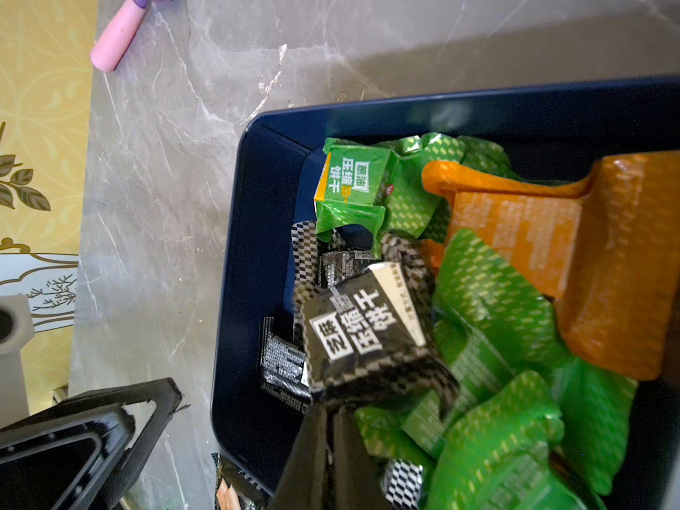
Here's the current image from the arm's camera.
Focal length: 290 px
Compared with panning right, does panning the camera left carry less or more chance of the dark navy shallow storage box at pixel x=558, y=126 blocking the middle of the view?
Less
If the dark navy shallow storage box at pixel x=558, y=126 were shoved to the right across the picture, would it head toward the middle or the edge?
The edge
